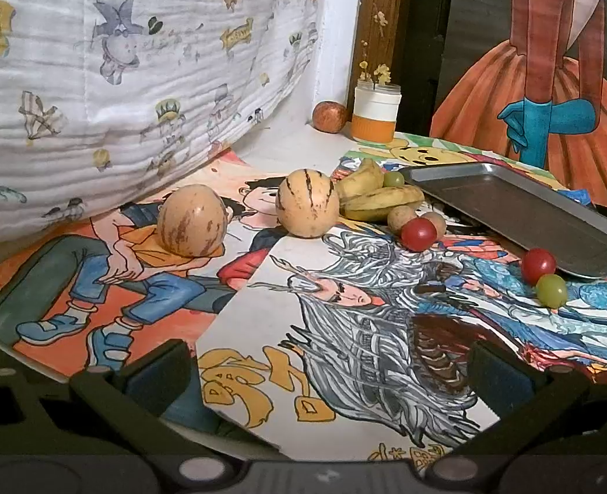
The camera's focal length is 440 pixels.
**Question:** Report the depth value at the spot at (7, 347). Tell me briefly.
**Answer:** The spot at (7, 347) sits about 17.4 centimetres away.

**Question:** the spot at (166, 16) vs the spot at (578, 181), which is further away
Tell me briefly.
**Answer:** The more distant is the spot at (578, 181).

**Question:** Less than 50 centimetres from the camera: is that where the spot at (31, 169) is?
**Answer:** Yep

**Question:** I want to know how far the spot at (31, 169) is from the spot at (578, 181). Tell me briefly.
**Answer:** About 107.7 centimetres.

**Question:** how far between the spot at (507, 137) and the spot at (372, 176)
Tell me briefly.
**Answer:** Approximately 66.1 centimetres.

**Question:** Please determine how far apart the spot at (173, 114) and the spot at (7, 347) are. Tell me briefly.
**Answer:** Just about 22.6 centimetres.

